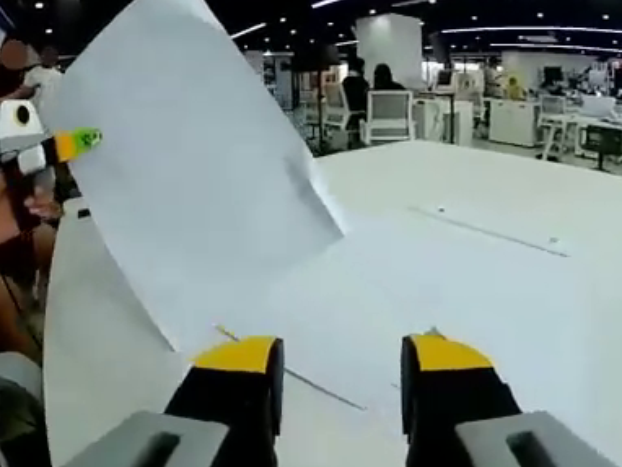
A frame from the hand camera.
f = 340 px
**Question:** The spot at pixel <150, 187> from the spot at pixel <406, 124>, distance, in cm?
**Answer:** 282.8 centimetres.

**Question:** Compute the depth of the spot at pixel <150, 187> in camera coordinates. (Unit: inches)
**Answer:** 11.1 inches.

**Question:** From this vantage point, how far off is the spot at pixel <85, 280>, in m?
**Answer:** 0.389 metres.

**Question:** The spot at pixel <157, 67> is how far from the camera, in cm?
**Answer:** 26.5 centimetres.

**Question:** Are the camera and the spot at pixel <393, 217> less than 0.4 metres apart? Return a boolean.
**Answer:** False

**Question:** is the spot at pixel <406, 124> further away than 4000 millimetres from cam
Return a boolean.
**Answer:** False

